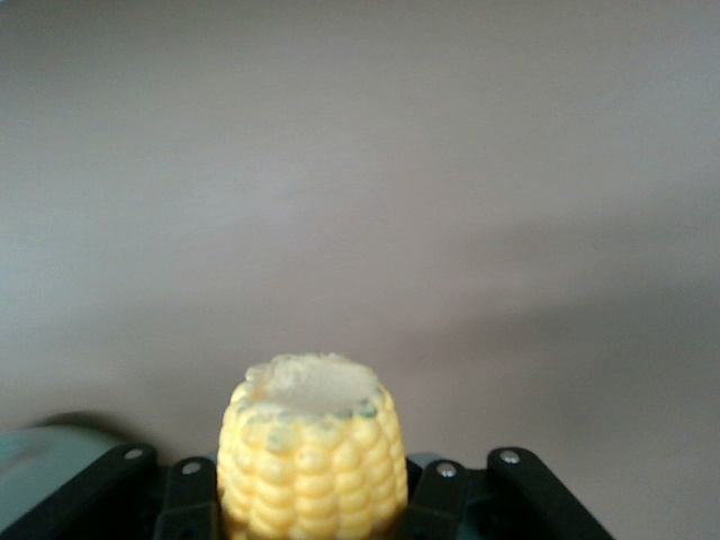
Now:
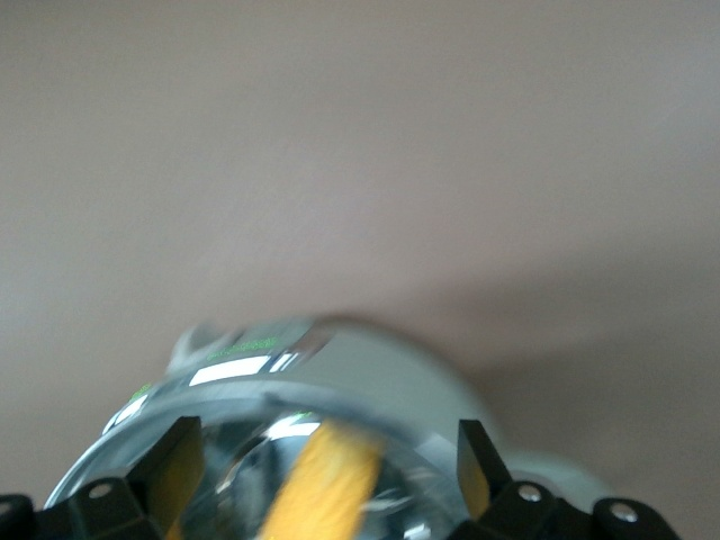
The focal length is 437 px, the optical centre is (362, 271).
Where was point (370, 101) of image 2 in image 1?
[124, 254]
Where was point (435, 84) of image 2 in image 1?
[169, 246]
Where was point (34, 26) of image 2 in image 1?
out of view
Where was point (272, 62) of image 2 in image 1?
[54, 215]
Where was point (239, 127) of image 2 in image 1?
[34, 262]
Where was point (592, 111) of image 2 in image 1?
[284, 280]
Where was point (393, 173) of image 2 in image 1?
[142, 311]
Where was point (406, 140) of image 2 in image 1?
[150, 286]
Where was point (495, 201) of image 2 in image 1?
[214, 341]
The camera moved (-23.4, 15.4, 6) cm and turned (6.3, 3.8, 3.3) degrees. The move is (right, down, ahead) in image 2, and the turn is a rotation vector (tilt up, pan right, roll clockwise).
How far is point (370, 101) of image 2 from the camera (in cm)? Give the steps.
In image 1: (124, 254)
Lens distortion: small
Without the rotation = (124, 254) rotated by (-6.3, -3.8, -3.3) degrees = (85, 318)
Parallax in x = 85 − 370 = -285 px
Pixels from centre = 85 − 362 = -277 px
Depth = (focal length × move right − pixels from centre × move ahead) / parallax = (437 × (-23.4) − (-277) × 6) / (-285) = (-10225.8 − (-1662)) / (-285) = -8563.8 / (-285) = 30.0 cm
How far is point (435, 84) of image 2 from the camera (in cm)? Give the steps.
In image 1: (169, 246)
Lens distortion: small
Without the rotation = (169, 246) rotated by (-6.3, -3.8, -3.3) degrees = (133, 306)
Parallax in x = 133 − 435 = -302 px
Pixels from centre = 133 − 362 = -229 px
Depth = (focal length × move right − pixels from centre × move ahead) / parallax = (437 × (-23.4) − (-229) × 6) / (-302) = (-10225.8 − (-1374)) / (-302) = -8851.8 / (-302) = 29.3 cm
